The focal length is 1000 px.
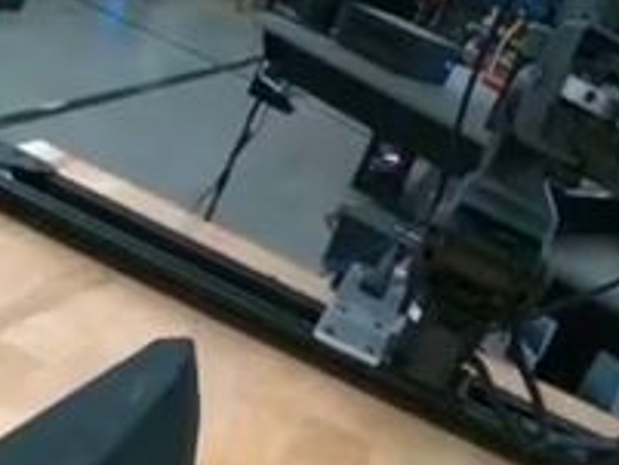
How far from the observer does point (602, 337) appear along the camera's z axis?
96.2 centimetres

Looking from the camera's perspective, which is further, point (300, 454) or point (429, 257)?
point (429, 257)

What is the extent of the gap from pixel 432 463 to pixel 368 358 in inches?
3.60

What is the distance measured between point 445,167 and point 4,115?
9.727 feet

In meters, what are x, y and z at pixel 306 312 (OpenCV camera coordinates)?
(-0.002, 0.059, 0.743)

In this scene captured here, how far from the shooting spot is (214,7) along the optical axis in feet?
20.705

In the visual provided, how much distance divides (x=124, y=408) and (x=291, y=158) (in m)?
4.515

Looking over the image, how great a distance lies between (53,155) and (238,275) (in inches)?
8.69

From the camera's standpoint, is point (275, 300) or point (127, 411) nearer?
point (127, 411)

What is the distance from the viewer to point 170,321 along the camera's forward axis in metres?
0.670

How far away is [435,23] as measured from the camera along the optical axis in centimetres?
126.9

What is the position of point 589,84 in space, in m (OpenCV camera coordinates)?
(0.121, -0.064, 0.422)

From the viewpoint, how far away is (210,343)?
2.181ft

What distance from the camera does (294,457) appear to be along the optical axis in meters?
0.578

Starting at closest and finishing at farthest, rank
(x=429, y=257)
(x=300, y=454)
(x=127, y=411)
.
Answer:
(x=127, y=411)
(x=300, y=454)
(x=429, y=257)

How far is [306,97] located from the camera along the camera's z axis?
131.1 cm

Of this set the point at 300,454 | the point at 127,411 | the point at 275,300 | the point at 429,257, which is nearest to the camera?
the point at 127,411

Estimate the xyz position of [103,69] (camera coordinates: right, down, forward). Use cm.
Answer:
(-101.6, -81.0, 495.9)

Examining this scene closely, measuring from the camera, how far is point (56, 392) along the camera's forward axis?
1.777ft

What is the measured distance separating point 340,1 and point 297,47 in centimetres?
7.9

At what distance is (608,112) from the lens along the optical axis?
421 mm

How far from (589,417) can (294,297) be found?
0.263 meters
